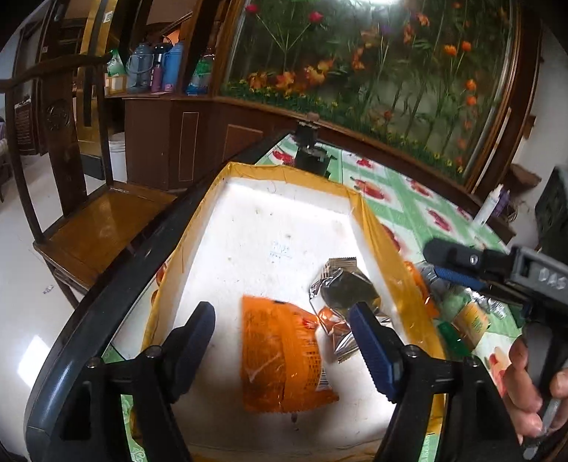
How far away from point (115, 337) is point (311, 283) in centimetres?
17.1

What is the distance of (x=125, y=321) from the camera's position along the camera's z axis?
4.82 inches

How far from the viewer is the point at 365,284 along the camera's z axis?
0.20m

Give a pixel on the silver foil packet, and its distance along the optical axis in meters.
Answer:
(344,290), 0.184 meters

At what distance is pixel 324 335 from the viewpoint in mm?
165

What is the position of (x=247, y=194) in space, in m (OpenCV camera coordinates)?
(-0.047, -0.047, 0.291)

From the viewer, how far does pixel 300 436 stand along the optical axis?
0.10 metres

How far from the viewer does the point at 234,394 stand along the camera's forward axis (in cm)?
11.3

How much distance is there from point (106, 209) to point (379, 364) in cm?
80.6

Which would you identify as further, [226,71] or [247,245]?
[226,71]

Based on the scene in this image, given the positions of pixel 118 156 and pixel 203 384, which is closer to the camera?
pixel 203 384

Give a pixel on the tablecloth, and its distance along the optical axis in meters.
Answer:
[407,205], 0.466 meters

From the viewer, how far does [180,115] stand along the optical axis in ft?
3.80

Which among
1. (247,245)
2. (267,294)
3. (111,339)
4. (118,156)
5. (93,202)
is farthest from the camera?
(118,156)

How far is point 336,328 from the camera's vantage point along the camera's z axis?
0.512 ft

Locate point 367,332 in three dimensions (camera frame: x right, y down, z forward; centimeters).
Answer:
(3.7, 4.4, 8.9)

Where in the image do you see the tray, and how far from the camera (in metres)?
(373,231), 0.261 metres

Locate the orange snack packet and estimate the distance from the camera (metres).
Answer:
[280,362], 0.124 metres

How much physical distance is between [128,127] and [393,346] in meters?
1.73

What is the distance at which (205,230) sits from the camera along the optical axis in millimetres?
217

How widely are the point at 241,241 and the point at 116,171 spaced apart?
6.154 ft
